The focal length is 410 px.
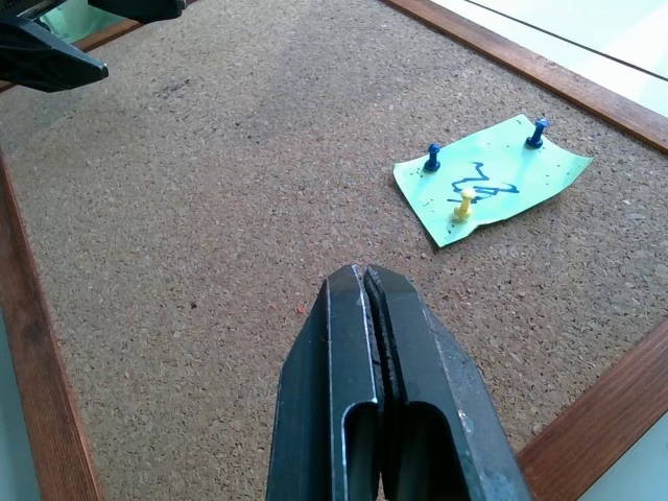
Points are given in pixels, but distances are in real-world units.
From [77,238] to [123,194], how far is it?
0.032 meters

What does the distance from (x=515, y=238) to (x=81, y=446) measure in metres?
0.186

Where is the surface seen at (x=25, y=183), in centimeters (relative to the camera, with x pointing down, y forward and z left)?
(-3.9, 23.4, 17.4)

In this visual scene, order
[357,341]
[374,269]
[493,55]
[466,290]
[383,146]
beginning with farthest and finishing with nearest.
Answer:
[493,55] → [383,146] → [466,290] → [374,269] → [357,341]

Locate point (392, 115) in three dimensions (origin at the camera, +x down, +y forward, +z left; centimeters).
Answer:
(-7.2, 21.9, -3.5)

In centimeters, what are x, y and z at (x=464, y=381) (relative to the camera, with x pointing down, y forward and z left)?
(2.1, 6.4, -2.2)

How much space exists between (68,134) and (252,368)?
202mm

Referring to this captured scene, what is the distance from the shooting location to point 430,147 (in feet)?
0.619

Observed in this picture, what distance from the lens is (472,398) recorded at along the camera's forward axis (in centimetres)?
6.2

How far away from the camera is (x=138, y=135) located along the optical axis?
243 millimetres

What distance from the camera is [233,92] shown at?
25.3 centimetres

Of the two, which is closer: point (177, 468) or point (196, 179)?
point (177, 468)

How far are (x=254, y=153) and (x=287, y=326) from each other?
4.02 inches

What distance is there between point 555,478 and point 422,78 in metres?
0.200

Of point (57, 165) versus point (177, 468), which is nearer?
point (177, 468)

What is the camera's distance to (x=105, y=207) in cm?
21.4

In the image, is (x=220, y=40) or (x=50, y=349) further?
(x=220, y=40)

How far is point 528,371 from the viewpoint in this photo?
0.140 meters

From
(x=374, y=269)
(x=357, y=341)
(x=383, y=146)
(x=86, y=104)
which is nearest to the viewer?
(x=357, y=341)

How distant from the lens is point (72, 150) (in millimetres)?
244

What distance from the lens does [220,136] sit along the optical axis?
23.1 centimetres

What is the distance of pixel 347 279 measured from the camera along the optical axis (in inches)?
3.39
